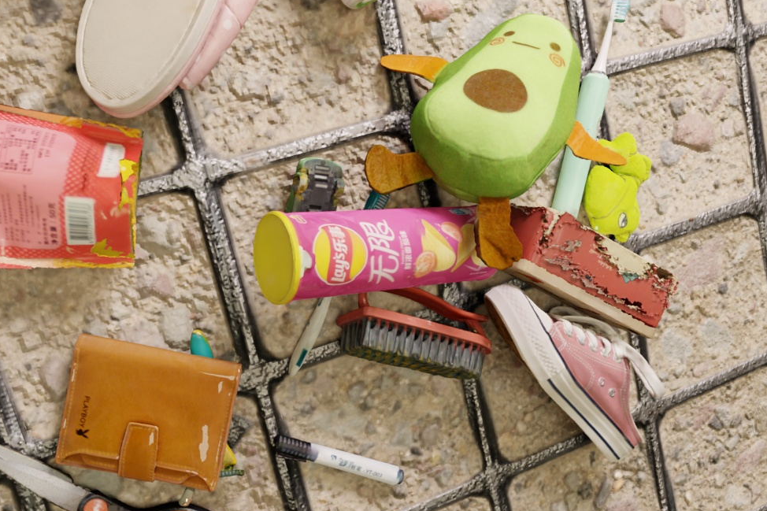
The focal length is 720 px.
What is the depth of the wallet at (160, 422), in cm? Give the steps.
Opposite edges: (65, 398), (229, 428)
Actual span parallel to the image plane ≈ 13.3 cm
Apparent span = √((229 − 65)² + (428 − 398)²) = 167 px
Depth = focal length × actual span / apparent span = 720 × 13.3 / 167 = 57.3 cm
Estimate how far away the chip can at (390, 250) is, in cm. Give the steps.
Opposite edges: (254, 260), (475, 234)
Actual span parallel to the image plane ≈ 18.5 cm
Apparent span = √((475 − 254)² + (260 − 234)²) = 223 px
Depth = focal length × actual span / apparent span = 720 × 18.5 / 223 = 59.7 cm
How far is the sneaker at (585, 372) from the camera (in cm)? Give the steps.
Opposite edges: (491, 288), (637, 444)
Actual span parallel to the image plane ≈ 20.3 cm
Apparent span = √((637 − 491)² + (444 − 288)²) = 214 px
Depth = focal length × actual span / apparent span = 720 × 20.3 / 214 = 68.3 cm
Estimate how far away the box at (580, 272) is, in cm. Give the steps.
Opposite edges: (511, 224), (668, 304)
Actual span parallel to the image plane ≈ 16.6 cm
Apparent span = √((668 − 511)² + (304 − 224)²) = 176 px
Depth = focal length × actual span / apparent span = 720 × 16.6 / 176 = 67.9 cm
